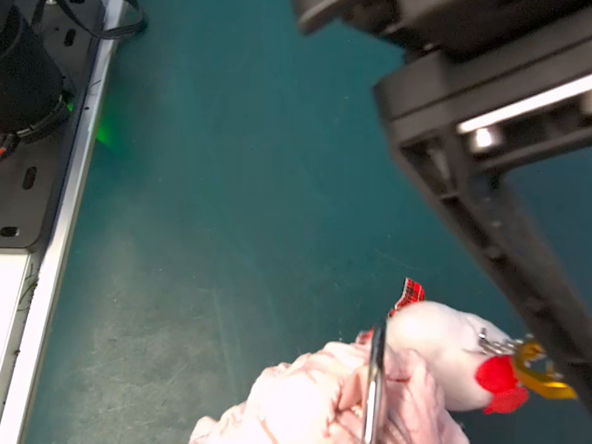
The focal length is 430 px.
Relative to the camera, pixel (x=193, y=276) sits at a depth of 28.5 cm.
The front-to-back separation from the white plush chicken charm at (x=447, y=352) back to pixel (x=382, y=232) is 16.0 cm.
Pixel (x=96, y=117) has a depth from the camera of 33.5 cm.
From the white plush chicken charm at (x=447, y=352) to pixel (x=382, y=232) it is 16.4 cm.
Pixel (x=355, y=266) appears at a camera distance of 28.8 cm.
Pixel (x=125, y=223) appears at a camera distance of 30.1 cm.
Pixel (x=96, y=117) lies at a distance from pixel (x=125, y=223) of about 8.5 cm.
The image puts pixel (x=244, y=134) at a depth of 33.2 cm.
